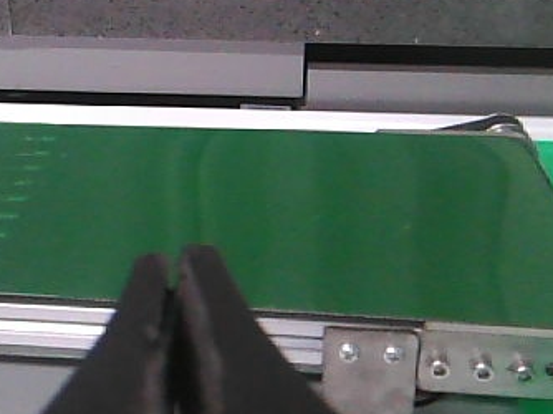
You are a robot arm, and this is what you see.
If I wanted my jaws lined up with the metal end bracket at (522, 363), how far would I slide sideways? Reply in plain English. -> The lateral shift required before the jaws line up with the metal end bracket at (522, 363) is 12.1 cm right.
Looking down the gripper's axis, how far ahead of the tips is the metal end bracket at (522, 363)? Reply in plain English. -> Depth-wise, along the approach, the metal end bracket at (522, 363) lies in front of the fingers by 13.4 cm.
